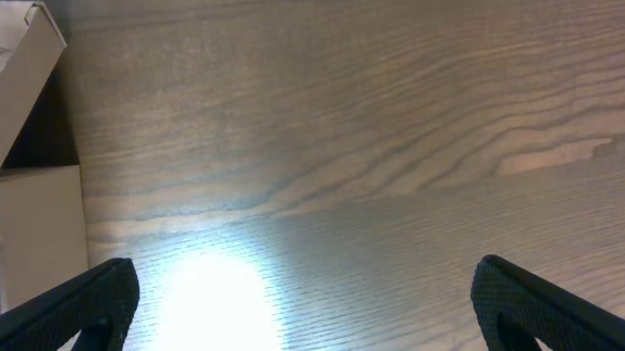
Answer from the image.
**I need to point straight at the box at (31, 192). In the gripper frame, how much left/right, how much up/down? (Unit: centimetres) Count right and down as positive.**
-19.8, 6.0

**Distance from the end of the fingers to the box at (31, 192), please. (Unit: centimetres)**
25.3

